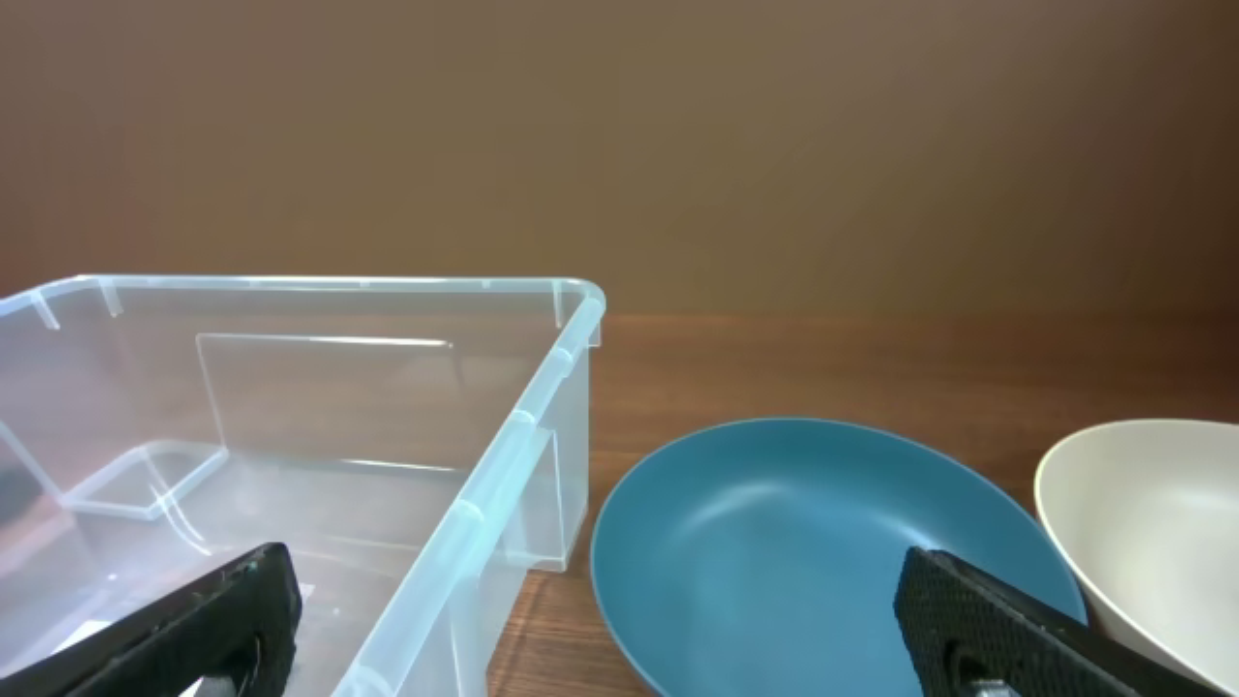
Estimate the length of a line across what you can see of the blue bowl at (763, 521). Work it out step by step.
Actual size ≈ 20.1 cm
Edge pixels: (591, 557), (1059, 557)
Size in pixels = 1059 − 591 = 468 px
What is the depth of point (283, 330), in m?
0.398
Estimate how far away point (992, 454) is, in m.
0.403
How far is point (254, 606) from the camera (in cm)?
8.2
